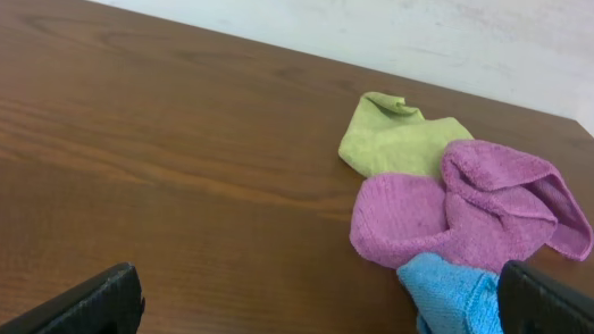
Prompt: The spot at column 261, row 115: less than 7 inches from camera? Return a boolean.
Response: false

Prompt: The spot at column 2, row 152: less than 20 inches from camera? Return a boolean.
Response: true

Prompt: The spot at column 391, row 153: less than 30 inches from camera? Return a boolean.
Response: true

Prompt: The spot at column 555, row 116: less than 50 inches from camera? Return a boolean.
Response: true

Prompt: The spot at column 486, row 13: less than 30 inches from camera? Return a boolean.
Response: true

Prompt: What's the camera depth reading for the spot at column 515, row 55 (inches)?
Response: 22.9 inches, roughly.

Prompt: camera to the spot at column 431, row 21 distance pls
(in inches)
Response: It's about 22.1 inches away.

